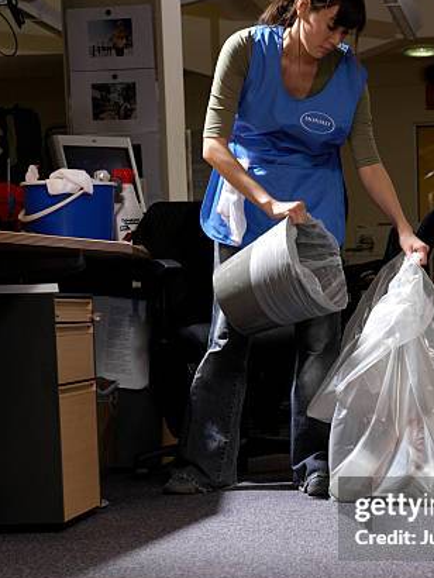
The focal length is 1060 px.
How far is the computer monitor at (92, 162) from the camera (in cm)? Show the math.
Endpoints: (51, 137), (141, 182)
Real size ≈ 33.1 cm
Size in the image = √((141 - 51)² + (182 - 137)²) = 101 px
Depth = focal length · real size / size in the image = 1060 · 33.1 / 101 = 347.4 cm
